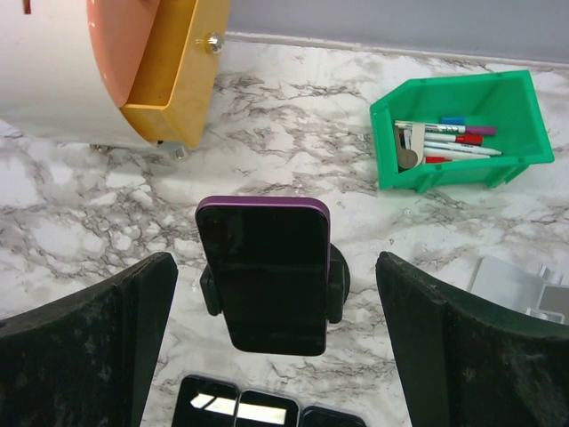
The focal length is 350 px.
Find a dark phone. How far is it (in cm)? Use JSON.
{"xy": [260, 409], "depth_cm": 39.4}
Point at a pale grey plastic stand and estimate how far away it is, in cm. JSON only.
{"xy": [494, 284], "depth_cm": 41.3}
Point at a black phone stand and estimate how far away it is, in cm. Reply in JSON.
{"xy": [339, 277], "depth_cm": 20.6}
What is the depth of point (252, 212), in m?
0.176
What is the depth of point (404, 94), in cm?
43.1
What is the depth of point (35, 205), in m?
0.500
